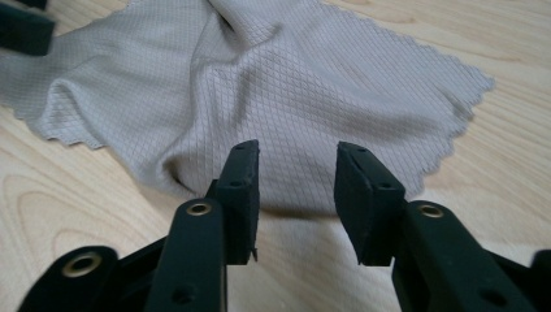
Between the surface at [499, 82] and the surface at [486, 160], the nearer to the camera turns out to be the surface at [486, 160].
Between the surface at [94, 33] and the surface at [20, 134], the nearer to the camera turns out to be the surface at [20, 134].
Between the surface at [21, 221] and the surface at [191, 13], the nearer to the camera turns out to be the surface at [21, 221].
The actual distance between the surface at [21, 221] and the surface at [191, 13] is close to 157 mm.
